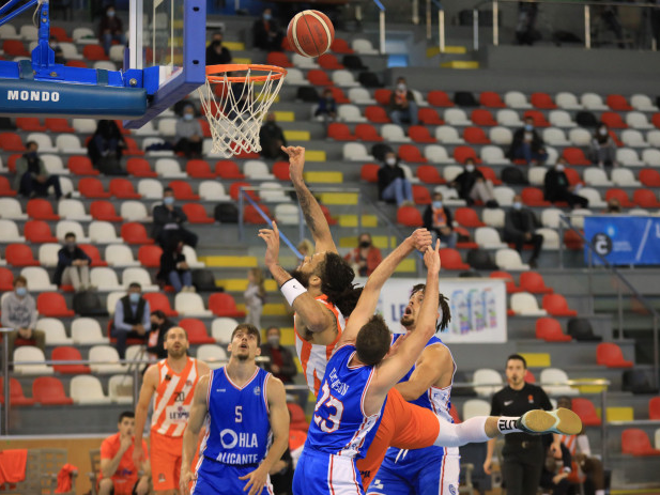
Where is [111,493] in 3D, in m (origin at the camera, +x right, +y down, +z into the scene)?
(-2.32, 2.62, 11.53)

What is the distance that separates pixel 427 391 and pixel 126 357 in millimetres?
8030

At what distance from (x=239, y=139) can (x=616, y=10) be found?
18.0 metres

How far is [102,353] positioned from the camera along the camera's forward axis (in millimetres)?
14973

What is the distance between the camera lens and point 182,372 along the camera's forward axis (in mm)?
10511

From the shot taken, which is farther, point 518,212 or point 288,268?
point 518,212

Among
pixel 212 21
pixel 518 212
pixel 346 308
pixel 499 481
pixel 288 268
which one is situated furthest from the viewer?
pixel 212 21

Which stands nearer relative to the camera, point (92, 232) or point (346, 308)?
point (346, 308)

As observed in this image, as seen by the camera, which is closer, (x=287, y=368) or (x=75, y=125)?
(x=287, y=368)

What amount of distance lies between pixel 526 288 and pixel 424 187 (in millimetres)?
3265

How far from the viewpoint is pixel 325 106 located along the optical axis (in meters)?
21.8

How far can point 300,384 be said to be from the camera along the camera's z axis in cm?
1457

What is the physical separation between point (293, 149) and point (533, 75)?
17.5 metres

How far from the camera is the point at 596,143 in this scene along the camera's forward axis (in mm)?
22483

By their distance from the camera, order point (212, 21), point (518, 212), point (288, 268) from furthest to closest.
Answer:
1. point (212, 21)
2. point (518, 212)
3. point (288, 268)

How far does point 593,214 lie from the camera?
18696 millimetres

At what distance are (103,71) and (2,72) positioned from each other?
2.22ft

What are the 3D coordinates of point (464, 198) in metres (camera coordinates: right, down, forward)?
(2.56, -0.94, 20.41)

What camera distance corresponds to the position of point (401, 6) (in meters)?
23.9

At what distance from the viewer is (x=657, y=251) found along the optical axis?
19.1 metres

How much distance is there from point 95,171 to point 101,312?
4173 millimetres

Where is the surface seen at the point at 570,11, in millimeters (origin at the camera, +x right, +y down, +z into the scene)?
(5505, -5409, 24486)

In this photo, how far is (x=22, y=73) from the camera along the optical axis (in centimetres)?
738
